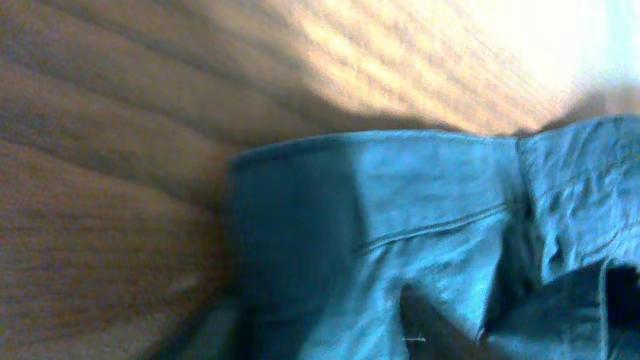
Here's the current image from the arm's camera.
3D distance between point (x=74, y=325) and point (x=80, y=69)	0.059 m
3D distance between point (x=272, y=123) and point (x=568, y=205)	0.233 m
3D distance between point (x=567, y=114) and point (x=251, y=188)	0.266 m
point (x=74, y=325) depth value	0.075 m
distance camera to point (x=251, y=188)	0.095 m
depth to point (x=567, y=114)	0.249 m
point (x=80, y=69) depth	0.071 m
